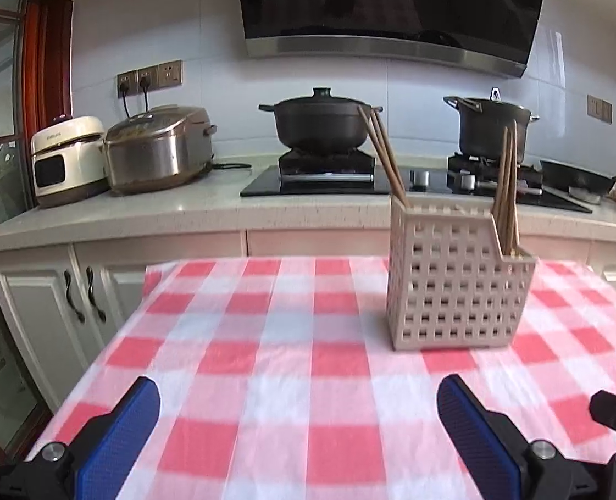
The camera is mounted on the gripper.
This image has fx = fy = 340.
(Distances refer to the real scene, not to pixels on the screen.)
Q: Checking: how far is the spot at pixel (179, 217) from the spot at pixel (214, 184)? Roughly is fine.
A: 25 centimetres.
Q: How far into the scene is the spot at pixel (336, 257), counting from the camera? Roughly is fine.
A: 58 centimetres.
Q: What is the distance between the camera and the checked cloth near (278, 342)? Roughly is fine.
A: 35 centimetres.
Q: How much further from the camera does the spot at pixel (214, 184) appear to be than the spot at pixel (266, 262)? Roughly is fine.
A: 22 centimetres.
